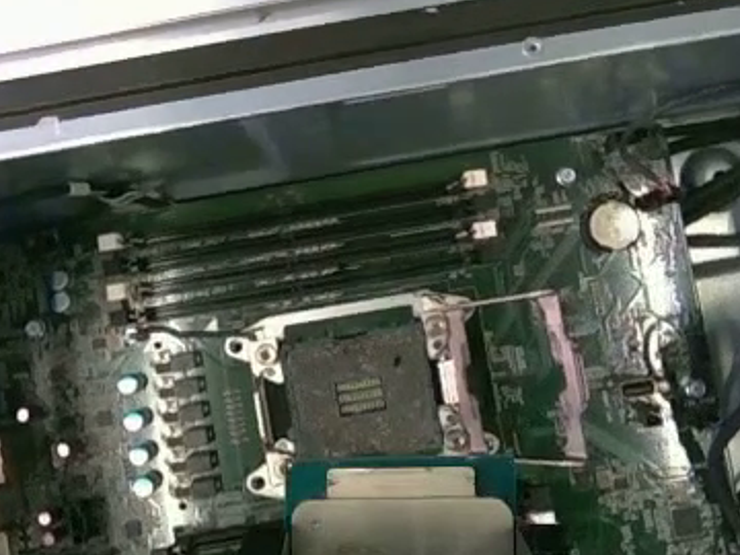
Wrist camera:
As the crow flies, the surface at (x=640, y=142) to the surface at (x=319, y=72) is 192 mm.
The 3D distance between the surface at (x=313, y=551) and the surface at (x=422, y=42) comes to 115 mm.
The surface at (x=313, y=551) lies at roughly 158 mm from the camera.
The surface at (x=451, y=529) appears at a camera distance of 157 mm.
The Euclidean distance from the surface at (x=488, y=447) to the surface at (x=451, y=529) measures 181 mm.
